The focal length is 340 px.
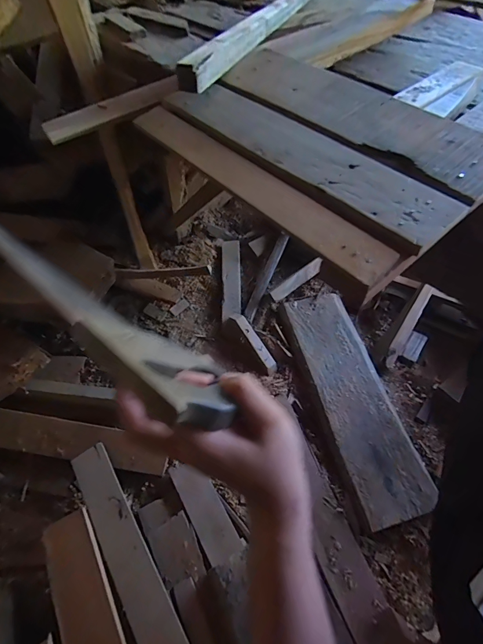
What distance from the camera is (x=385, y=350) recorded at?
1.15m

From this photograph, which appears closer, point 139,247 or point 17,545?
point 17,545

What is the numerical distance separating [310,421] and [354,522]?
26.0 cm

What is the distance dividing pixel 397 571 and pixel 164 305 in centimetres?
98.6

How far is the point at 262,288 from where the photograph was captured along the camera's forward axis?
3.979 ft

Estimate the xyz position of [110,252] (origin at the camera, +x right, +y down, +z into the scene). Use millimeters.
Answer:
(-489, -258, 1279)

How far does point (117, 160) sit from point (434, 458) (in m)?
1.21

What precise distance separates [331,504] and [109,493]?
551mm

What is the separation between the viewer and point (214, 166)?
0.46 metres

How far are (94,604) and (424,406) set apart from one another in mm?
967

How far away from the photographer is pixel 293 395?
1.03 meters

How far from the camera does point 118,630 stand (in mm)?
701

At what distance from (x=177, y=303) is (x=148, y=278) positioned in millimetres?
136

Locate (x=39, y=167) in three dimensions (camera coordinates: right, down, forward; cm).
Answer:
(-62.1, -47.5, 105.6)

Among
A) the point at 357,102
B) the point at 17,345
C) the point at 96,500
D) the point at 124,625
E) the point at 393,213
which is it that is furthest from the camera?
the point at 17,345

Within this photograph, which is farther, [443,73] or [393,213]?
[443,73]

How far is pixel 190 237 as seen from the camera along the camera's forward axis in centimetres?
132.4

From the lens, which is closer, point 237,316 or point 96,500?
point 96,500

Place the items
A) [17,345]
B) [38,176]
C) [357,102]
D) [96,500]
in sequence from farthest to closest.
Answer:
[38,176] > [17,345] > [96,500] > [357,102]

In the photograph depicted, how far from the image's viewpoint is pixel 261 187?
17.10 inches

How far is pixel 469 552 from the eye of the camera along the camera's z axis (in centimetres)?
37.2

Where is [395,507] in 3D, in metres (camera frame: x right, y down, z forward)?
(0.379, 0.456, 0.843)

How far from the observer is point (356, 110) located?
19.39 inches
